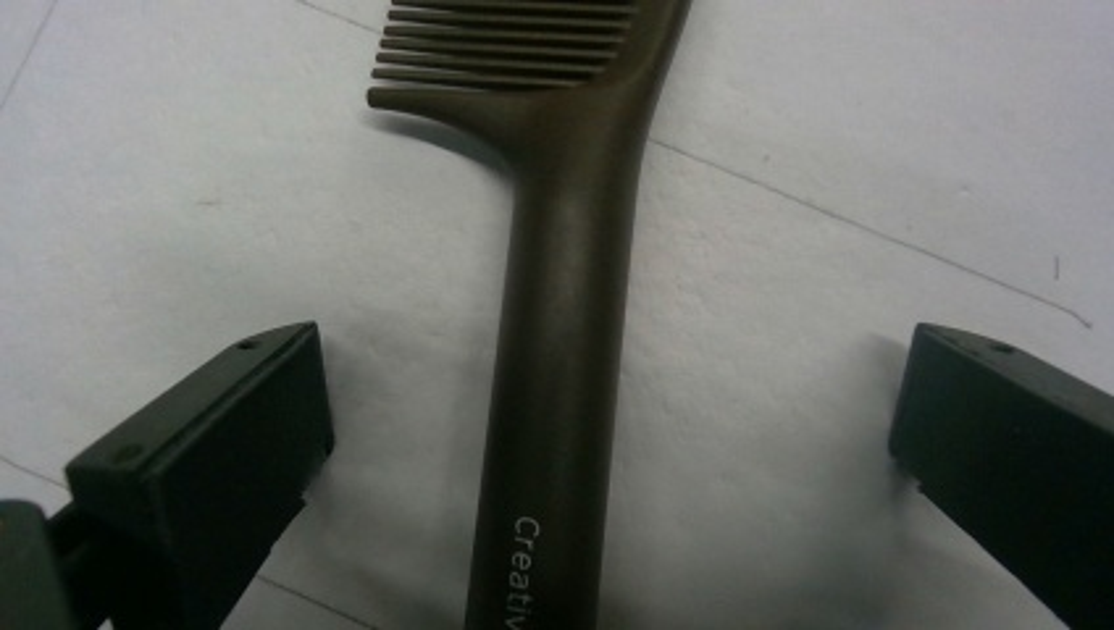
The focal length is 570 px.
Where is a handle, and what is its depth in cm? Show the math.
Location: (547, 460)
Edges: (494, 380), (615, 392)
Span in pixels = √((615 - 494)² + (392 - 380)²) = 122 px
Actual span ≈ 1.8 cm
Depth = focal length × actual span / span in pixels = 570 × 1.8 / 122 = 8.4 cm
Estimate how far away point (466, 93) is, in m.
0.092
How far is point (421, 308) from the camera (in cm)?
9.8
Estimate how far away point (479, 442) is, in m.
0.097
